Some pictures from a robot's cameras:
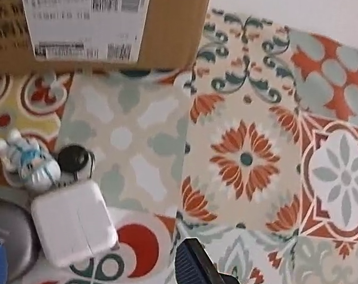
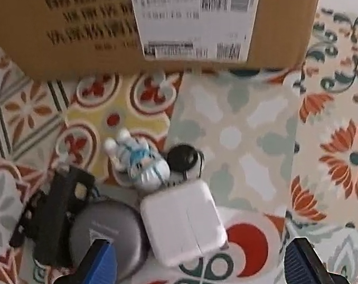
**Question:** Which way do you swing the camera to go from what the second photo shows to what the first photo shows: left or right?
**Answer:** Right

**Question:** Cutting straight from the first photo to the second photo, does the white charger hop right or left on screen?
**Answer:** Right

